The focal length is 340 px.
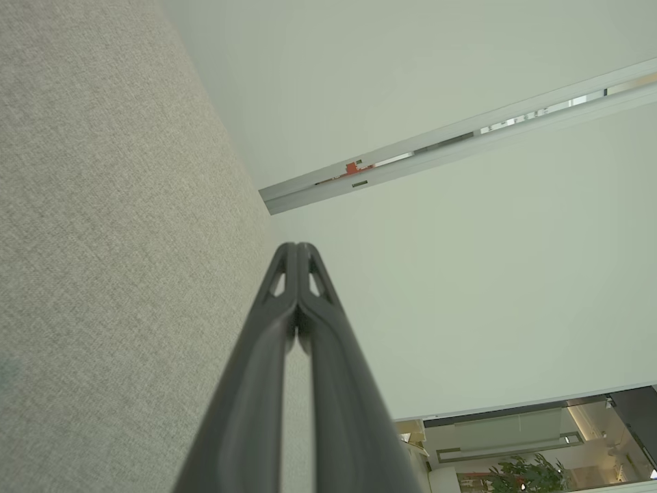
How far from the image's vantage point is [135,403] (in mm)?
174

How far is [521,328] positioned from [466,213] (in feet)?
1.437

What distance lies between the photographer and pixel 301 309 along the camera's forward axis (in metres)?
0.075

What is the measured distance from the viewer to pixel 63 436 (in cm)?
13.5

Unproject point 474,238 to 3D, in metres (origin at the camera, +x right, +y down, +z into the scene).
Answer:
(0.350, -0.020, 0.848)

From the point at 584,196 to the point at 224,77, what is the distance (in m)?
0.818

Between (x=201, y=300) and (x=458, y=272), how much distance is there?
78.6 centimetres

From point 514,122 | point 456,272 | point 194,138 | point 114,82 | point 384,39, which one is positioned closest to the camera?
point 114,82

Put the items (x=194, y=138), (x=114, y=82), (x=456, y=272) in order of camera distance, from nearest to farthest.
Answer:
(x=114, y=82) < (x=194, y=138) < (x=456, y=272)

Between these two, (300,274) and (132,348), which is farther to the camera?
(132,348)

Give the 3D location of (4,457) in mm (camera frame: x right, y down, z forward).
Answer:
(-128, 85, 113)

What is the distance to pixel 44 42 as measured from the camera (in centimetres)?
16.4

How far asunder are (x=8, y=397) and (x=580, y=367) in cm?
137.7

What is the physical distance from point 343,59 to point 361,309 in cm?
64.9

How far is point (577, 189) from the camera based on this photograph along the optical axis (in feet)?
2.550

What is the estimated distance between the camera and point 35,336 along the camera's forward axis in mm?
131

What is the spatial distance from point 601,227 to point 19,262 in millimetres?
1044

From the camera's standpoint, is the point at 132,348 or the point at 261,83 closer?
the point at 132,348

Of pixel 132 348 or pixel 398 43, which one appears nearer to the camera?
pixel 132 348

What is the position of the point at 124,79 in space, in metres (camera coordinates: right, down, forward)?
(-0.152, -0.126, 0.224)

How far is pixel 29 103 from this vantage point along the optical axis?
14.8cm

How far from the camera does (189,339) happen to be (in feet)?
0.744

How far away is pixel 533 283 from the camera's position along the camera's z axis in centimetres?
92.6
